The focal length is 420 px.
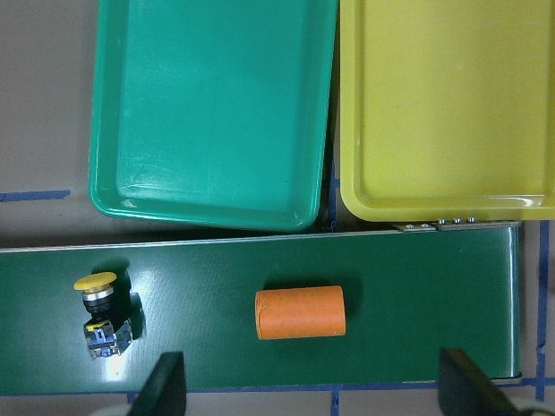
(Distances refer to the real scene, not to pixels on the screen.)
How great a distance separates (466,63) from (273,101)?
21.3cm

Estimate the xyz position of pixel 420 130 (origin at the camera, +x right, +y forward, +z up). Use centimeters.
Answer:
(15.7, 45.8, 8.6)

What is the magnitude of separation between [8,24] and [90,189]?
216 millimetres

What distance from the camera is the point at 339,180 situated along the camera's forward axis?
44.0 centimetres

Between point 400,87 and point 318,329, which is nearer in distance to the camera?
point 318,329

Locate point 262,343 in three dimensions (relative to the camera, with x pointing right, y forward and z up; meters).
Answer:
(-0.015, 0.415, -0.136)

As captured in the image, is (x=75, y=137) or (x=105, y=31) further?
(x=75, y=137)

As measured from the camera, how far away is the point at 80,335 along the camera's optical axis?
1.378 feet

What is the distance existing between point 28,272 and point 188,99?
244mm

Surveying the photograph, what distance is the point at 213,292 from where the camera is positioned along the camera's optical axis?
1.353 ft

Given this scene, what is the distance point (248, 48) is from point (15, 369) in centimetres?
41.8

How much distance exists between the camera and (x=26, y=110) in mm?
477

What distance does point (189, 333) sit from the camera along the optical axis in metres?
0.416

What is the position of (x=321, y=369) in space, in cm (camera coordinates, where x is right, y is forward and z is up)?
(4.4, 41.3, -16.0)

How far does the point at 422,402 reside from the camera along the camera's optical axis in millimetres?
479

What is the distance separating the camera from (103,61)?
0.447 meters

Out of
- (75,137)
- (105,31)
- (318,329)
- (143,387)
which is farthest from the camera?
(75,137)

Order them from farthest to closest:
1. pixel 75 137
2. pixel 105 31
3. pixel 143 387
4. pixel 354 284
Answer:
pixel 75 137 → pixel 105 31 → pixel 354 284 → pixel 143 387

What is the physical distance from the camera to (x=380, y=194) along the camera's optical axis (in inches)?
18.25

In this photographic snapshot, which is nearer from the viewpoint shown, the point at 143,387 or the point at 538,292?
the point at 143,387

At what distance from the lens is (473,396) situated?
0.118 metres

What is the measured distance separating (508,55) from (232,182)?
33.0cm

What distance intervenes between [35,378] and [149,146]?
27.1cm
